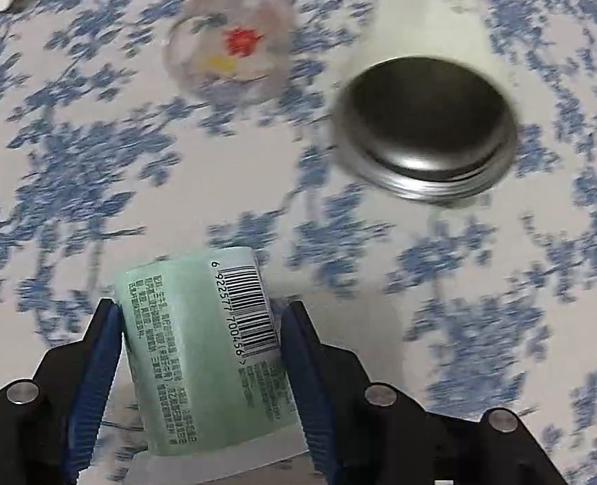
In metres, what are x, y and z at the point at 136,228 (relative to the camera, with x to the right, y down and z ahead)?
(-0.077, -0.006, 0.193)

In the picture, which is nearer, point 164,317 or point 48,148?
point 164,317

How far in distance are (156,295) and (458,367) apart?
0.156 m

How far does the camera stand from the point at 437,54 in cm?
14.5

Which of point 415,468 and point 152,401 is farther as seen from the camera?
point 152,401

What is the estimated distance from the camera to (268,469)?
167mm

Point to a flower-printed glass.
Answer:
(235, 34)

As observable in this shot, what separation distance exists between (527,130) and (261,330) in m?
0.249

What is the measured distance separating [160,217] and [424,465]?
16.8 cm

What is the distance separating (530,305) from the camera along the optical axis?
8.54 inches

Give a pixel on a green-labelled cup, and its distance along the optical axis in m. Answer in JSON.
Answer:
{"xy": [204, 349], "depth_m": 0.108}

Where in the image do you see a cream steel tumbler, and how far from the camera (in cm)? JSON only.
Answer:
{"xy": [428, 72], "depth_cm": 19.4}

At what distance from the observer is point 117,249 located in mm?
188

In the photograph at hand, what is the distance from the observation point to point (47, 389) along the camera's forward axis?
0.072 meters

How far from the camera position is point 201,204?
20.3 cm

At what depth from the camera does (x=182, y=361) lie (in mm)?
107

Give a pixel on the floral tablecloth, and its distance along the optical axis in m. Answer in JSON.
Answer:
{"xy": [65, 169], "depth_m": 0.196}

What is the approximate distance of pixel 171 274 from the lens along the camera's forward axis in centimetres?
11.3

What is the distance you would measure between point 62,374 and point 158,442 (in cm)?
4.4

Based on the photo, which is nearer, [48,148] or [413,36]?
[413,36]

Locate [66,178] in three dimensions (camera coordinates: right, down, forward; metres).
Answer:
(-0.119, -0.033, 0.195)
